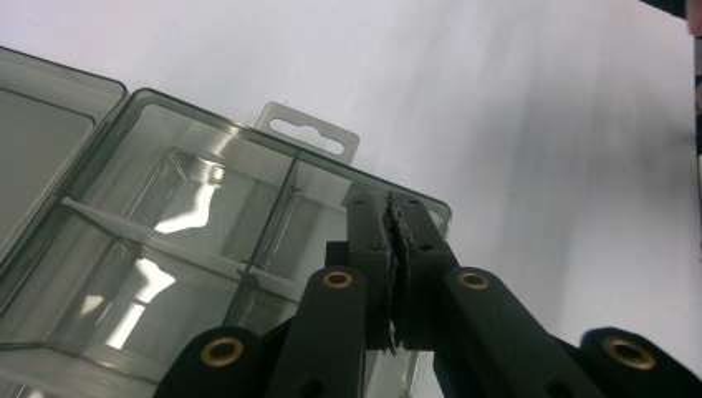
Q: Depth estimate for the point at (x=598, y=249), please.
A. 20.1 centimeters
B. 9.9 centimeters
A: A.
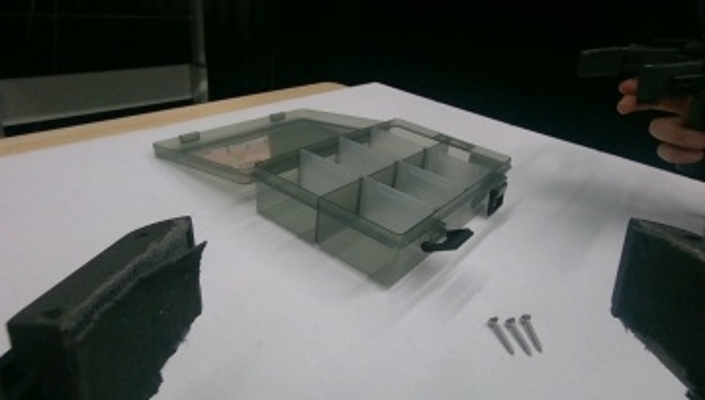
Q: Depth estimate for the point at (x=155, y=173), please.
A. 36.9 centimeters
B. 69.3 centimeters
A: A.
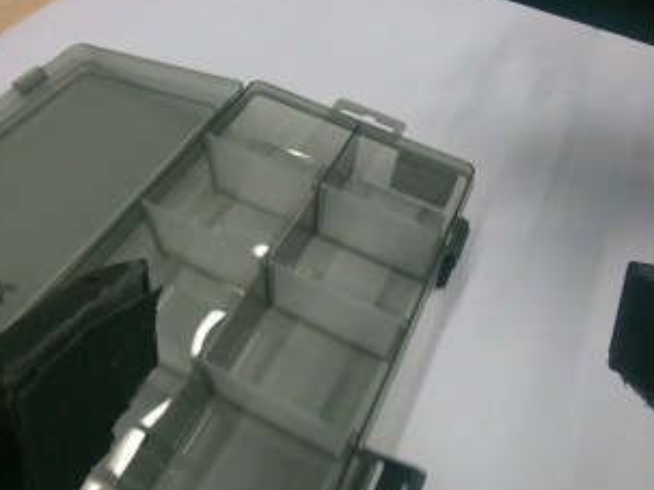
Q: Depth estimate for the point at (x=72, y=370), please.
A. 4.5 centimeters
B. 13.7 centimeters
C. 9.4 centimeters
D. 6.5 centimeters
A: D.
